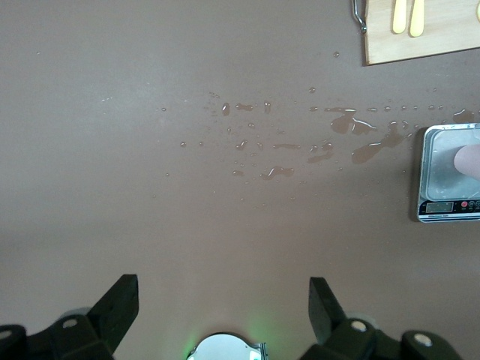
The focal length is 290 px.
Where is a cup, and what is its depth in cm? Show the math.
Pixel: (468, 160)
Edges: (466, 145), (466, 175)
Size in pixels = 175 - 145 = 30 px
Actual size: about 5.7 cm
Depth = focal length * actual size / size in pixels = 290 * 5.7 / 30 = 55.1 cm
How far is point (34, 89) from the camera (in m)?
0.589
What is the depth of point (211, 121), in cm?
59.5
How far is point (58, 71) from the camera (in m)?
0.579
